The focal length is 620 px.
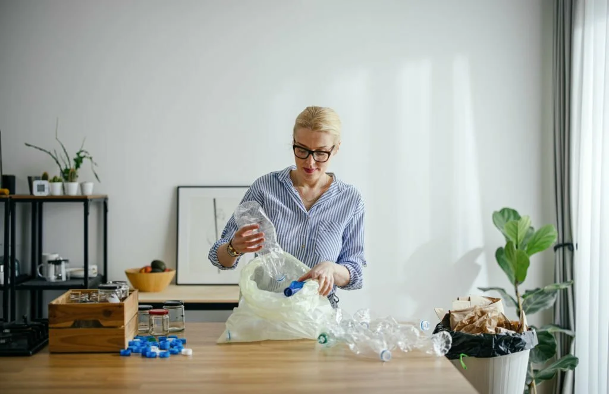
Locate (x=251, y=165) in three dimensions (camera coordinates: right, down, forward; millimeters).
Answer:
(-355, -208, 4113)

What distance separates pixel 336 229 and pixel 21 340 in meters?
1.19

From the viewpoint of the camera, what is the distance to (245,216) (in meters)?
2.34

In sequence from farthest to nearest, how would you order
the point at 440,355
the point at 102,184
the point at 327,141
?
the point at 102,184 → the point at 327,141 → the point at 440,355

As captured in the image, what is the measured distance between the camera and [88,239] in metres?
4.10

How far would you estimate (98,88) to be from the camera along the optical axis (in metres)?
4.11

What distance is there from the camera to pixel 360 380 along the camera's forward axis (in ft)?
5.69

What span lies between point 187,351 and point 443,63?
2875 millimetres

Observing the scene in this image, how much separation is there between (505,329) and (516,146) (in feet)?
6.56

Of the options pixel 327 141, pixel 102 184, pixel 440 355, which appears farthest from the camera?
pixel 102 184

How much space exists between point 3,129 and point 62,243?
0.85 m

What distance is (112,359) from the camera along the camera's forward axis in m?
1.91

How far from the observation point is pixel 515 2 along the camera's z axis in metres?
4.11

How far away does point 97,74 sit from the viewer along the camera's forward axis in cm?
411

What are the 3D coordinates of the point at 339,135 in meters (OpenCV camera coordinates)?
(0.14, -0.24, 2.39)

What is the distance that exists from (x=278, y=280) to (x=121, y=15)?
2.62 m

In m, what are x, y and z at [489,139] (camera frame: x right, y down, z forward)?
(1.24, -0.38, 4.13)

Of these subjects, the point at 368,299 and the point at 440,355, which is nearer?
the point at 440,355

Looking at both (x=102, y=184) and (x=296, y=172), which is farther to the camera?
(x=102, y=184)

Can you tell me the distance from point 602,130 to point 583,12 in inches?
29.0

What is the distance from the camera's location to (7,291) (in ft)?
12.1

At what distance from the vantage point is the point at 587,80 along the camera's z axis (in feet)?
11.8

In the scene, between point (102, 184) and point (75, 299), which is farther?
point (102, 184)
